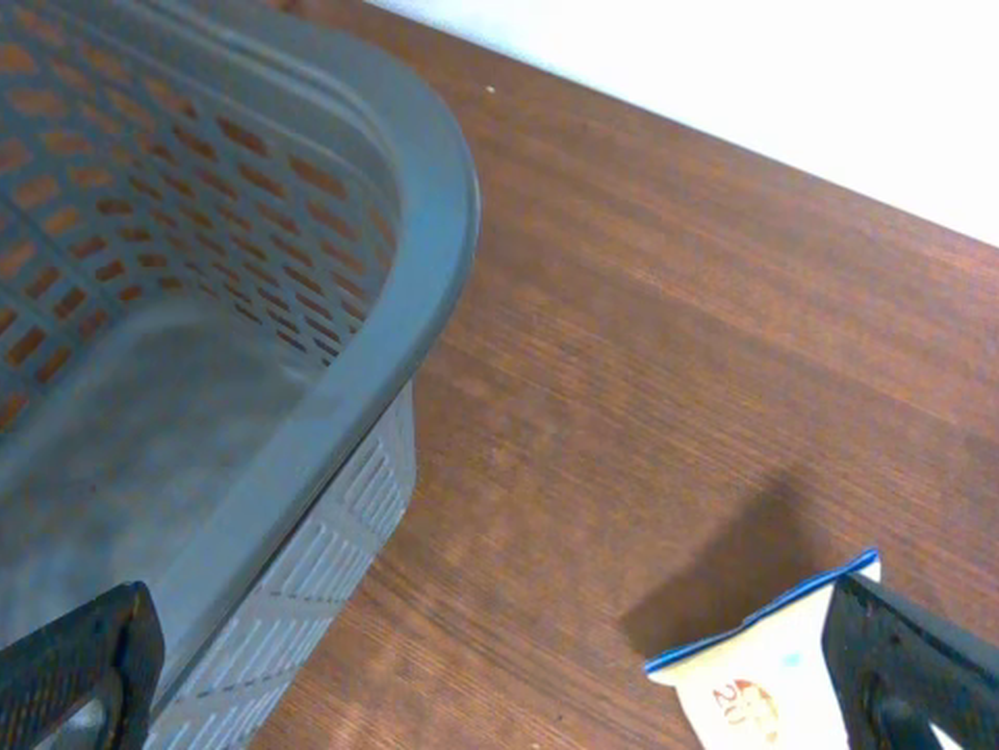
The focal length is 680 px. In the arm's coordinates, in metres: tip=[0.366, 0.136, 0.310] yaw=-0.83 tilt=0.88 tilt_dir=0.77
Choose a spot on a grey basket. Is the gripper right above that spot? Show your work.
Grey basket: pixel (155, 184)
Where the gripper would land: (513, 662)
Error right in the image ≈ -0.180 m
Error up in the image ≈ 0.218 m
Image right, in the arm's axes = (cos(yaw), sin(yaw)) = (cos(-0.83), sin(-0.83)) = (0.675, -0.738)
Image up, in the arm's axes = (-sin(yaw), cos(yaw)) = (0.738, 0.675)
Move = error right × image right + error up × image up = -0.180 × (0.675, -0.738) + 0.218 × (0.738, 0.675) = (0.039, 0.280) m
Target = tip + move = (0.366, 0.136) + (0.039, 0.280) = (0.405, 0.416) m
Length of the move = √(0.039² + 0.280²) = 0.283 m
Lined up (within 0.02 m)? 0.283 ≥ 0.02, so no
